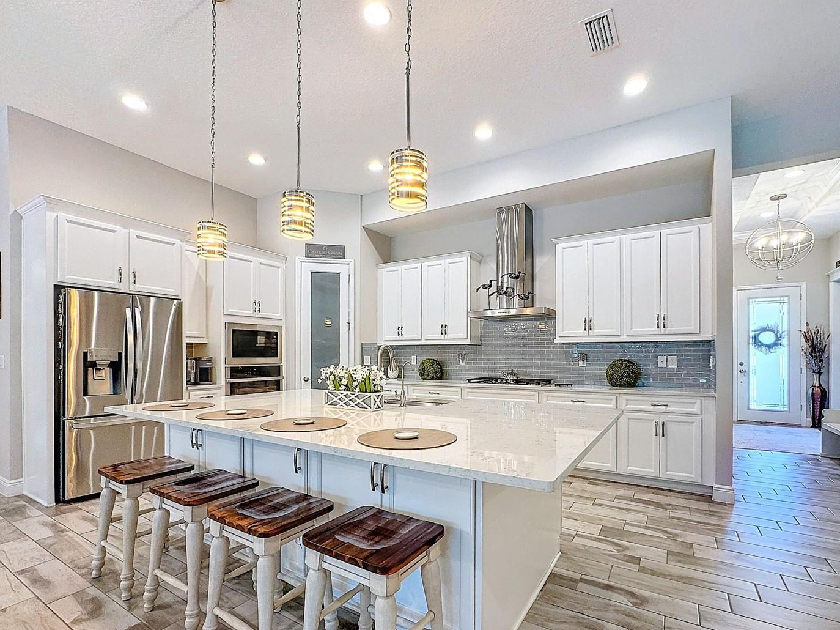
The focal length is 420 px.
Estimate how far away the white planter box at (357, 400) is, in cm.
239.6
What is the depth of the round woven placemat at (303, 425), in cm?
183.9
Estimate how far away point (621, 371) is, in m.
4.05
